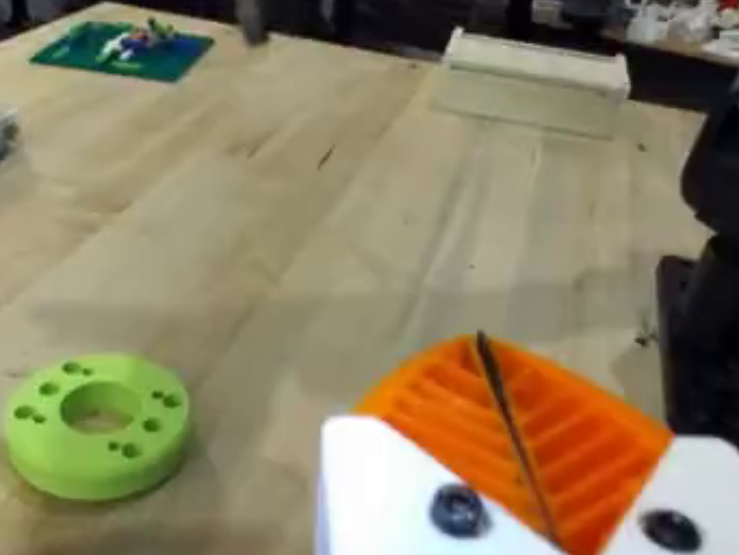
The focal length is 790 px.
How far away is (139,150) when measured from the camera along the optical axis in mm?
666

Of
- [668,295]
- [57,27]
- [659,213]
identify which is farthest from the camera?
[57,27]

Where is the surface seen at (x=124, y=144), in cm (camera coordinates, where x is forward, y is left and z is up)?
(67.1, 21.2, 11.5)

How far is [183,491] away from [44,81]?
564mm

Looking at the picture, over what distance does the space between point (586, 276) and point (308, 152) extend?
267 millimetres

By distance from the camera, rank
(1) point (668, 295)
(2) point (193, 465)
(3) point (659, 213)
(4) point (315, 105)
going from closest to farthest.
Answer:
(2) point (193, 465)
(1) point (668, 295)
(3) point (659, 213)
(4) point (315, 105)

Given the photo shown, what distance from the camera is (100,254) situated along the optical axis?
0.517m

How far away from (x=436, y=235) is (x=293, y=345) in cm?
18.7

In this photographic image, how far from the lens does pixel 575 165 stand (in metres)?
0.762

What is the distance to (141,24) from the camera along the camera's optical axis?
98.7 cm

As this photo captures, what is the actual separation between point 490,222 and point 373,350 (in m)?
0.209

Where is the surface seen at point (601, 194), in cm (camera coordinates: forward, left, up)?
(71.1, -19.8, 7.1)

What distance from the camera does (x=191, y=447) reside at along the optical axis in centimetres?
37.9

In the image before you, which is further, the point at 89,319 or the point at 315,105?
the point at 315,105

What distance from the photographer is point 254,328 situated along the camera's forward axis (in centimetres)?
47.0

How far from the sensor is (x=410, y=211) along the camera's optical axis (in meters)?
0.633

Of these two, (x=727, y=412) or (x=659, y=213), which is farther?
(x=659, y=213)

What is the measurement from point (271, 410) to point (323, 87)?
0.529 metres

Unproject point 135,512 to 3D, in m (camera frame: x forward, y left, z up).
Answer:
(0.340, 0.105, -0.105)

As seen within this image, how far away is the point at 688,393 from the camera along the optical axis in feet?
1.503

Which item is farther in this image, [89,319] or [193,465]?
[89,319]

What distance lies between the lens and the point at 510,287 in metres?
0.556

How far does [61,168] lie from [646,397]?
1.510ft
